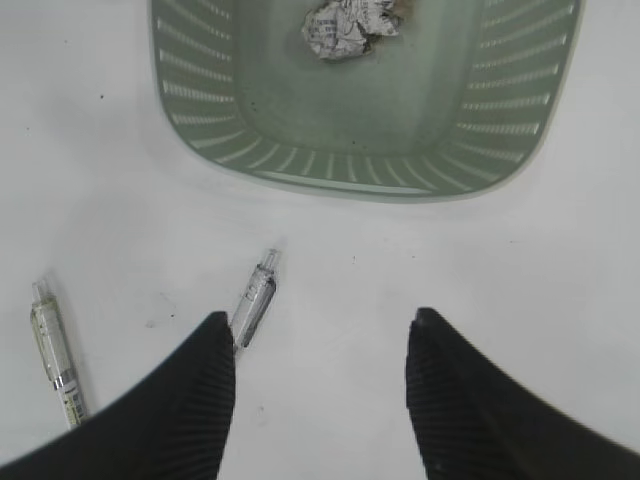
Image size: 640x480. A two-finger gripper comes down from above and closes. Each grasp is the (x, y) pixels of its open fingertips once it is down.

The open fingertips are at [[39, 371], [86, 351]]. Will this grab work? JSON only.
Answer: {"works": true}

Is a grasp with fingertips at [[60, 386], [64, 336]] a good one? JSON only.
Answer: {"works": false, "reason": "too_narrow"}

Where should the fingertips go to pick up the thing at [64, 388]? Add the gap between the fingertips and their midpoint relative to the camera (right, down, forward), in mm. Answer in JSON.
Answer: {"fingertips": [[30, 362], [87, 349]], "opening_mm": 36, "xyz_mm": [-155, 80, 290]}

